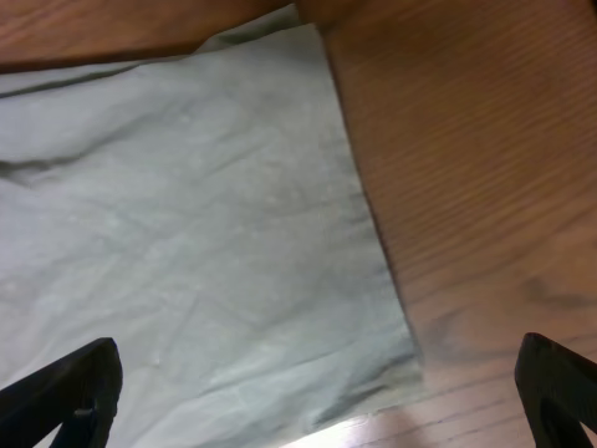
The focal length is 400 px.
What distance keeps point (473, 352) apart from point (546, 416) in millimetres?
205

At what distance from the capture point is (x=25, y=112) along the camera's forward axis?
0.791 feet

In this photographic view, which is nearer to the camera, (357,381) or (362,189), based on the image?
(362,189)

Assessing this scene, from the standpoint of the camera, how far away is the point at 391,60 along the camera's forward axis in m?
0.23

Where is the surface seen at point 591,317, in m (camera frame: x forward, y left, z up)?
(0.261, -0.197, -0.063)

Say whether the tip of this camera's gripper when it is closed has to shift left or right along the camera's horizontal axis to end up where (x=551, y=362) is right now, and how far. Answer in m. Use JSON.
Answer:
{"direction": "right", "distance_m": 0.047}

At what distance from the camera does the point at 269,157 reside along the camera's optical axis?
0.802 feet

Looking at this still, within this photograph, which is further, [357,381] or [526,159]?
[357,381]

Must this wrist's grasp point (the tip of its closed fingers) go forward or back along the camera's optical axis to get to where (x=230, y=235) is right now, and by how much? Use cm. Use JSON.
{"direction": "forward", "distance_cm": 15.9}

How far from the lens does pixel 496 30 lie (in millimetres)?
229

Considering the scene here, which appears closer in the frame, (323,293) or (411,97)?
(411,97)

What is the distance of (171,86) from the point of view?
237 mm

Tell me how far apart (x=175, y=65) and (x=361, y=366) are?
0.22 meters

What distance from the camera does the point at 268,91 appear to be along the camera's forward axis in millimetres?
237

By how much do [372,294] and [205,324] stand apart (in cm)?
11.0

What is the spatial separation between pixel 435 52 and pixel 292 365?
215 millimetres

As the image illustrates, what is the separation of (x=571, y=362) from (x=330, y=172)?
184 mm

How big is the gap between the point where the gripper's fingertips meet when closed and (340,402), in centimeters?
20.1

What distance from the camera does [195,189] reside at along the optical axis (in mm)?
248

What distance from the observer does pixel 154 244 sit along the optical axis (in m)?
0.26

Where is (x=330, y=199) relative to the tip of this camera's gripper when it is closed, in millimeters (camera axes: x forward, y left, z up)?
(154, -16, 49)

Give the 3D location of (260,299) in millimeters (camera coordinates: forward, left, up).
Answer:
(261, 24, -48)

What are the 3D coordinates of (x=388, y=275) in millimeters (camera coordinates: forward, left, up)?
(257, -58, -33)

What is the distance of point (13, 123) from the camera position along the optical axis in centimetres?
24.2
